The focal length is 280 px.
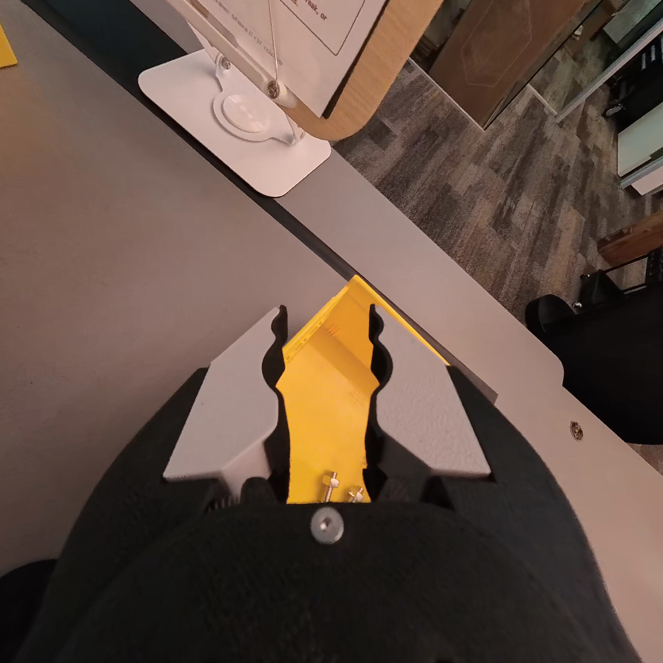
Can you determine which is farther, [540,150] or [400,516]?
[540,150]

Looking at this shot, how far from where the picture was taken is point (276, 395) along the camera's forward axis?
0.268 ft

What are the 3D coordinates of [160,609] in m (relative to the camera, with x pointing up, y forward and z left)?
(-0.041, 0.041, 0.025)

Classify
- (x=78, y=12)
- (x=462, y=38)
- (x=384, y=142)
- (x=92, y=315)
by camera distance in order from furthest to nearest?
(x=462, y=38) > (x=384, y=142) > (x=78, y=12) > (x=92, y=315)

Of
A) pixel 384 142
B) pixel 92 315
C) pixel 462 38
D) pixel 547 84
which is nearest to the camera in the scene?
pixel 92 315

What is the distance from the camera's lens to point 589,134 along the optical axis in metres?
2.953

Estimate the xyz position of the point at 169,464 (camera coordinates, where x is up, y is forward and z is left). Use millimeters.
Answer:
(-31, 64, 37)

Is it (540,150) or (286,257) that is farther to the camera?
(540,150)

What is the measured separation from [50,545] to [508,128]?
3.251 metres

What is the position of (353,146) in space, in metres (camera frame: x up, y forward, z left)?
(1.019, 1.535, -0.121)

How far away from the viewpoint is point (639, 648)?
0.424 metres

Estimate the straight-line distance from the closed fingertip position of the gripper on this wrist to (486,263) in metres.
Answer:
1.811

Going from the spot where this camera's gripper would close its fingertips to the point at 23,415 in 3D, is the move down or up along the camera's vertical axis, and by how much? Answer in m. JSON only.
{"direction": "down", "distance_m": 0.082}

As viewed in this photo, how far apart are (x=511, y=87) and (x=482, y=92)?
17.4cm

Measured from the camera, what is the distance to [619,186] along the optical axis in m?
2.817

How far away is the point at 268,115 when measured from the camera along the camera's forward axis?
1.326 feet

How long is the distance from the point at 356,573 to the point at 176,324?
11.75 inches

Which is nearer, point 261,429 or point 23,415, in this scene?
point 261,429

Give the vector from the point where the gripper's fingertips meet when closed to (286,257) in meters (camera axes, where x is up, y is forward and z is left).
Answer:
(0.082, 0.206, 0.056)

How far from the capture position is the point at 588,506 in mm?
467

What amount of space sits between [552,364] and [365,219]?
0.420 m

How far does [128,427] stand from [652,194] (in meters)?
4.953

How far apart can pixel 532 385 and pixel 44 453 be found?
0.615 m

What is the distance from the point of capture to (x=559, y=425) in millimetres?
500

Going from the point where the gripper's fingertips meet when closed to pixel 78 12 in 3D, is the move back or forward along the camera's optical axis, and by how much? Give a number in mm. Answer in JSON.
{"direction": "forward", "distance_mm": 193}

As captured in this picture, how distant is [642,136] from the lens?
2908mm

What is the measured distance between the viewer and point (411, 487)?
6.1 cm
